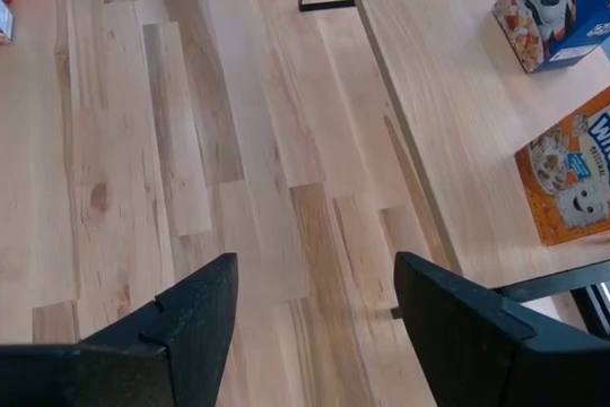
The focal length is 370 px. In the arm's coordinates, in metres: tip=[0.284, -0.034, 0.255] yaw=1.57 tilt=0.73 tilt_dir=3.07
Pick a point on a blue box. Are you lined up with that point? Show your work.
Blue box: pixel (556, 29)
Spot straight below the gripper: (277, 322)
Offset right in the picture: about 0.190 m
Offset up in the picture: about 0.191 m
Picture right, in the arm's axes = (cos(yaw), sin(yaw)) = (cos(1.57), sin(1.57)) = (0.001, 1.000)
Picture up, in the arm's axes = (-sin(yaw), cos(yaw)) = (-1.000, 0.001)
Move = offset right * picture right + offset up * picture up = 0.190 * (0.001, 1.000) + 0.191 * (-1.000, 0.001) = (-0.191, 0.190) m
Target = tip + move = (0.284, -0.034) + (-0.191, 0.190) = (0.093, 0.156) m
Length of the move = sqrt((-0.191)^2 + 0.190^2) = 0.269 m
Lined up (within 0.02 m)? 0.269 >= 0.02, so no
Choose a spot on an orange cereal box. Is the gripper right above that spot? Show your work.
Orange cereal box: pixel (578, 163)
Spot straight below the gripper: (277, 322)
Offset right in the picture: about 0.169 m
Offset up in the picture: about 0.079 m
Picture right, in the arm's axes = (cos(yaw), sin(yaw)) = (cos(1.57), sin(1.57)) = (0.001, 1.000)
Picture up, in the arm's axes = (-sin(yaw), cos(yaw)) = (-1.000, 0.001)
Move = offset right * picture right + offset up * picture up = 0.169 * (0.001, 1.000) + 0.079 * (-1.000, 0.001) = (-0.079, 0.169) m
Target = tip + move = (0.284, -0.034) + (-0.079, 0.169) = (0.205, 0.135) m
Length of the move = sqrt((-0.079)^2 + 0.169^2) = 0.187 m
Lined up (within 0.02 m)? 0.187 >= 0.02, so no
